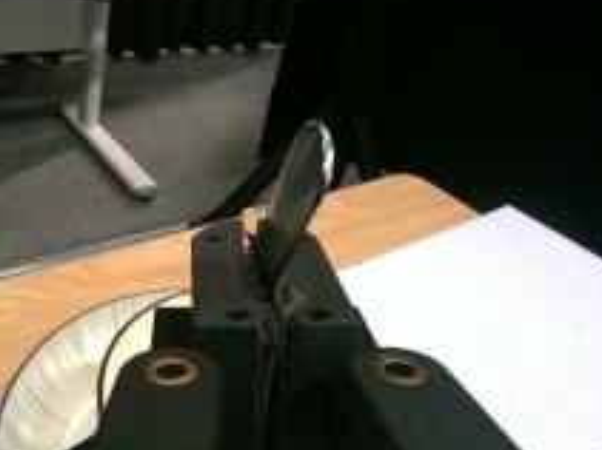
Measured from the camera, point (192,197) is 1.60 metres away.
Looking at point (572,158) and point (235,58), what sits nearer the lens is point (572,158).
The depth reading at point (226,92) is 2.23 metres.
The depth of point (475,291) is 0.45 metres.
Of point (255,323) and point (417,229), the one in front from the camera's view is point (255,323).
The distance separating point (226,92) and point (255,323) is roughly 2.22 metres.
